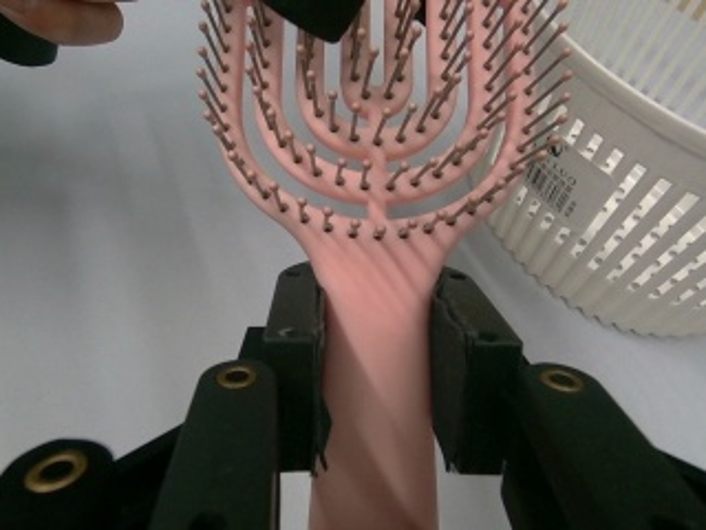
Out of the spot at pixel (528, 98) and the spot at pixel (212, 162), closest to the camera is the spot at pixel (528, 98).
For the spot at pixel (131, 186) versus the spot at pixel (107, 85), the deeper object is the spot at pixel (107, 85).
From where the picture was taken, the spot at pixel (466, 316) is about 8.0cm away.
Between the spot at pixel (316, 383) and the spot at pixel (616, 111), the one more in the foreground is the spot at pixel (316, 383).
A string stretched from the spot at pixel (131, 186) to the spot at pixel (107, 85) would measure 9.1cm.
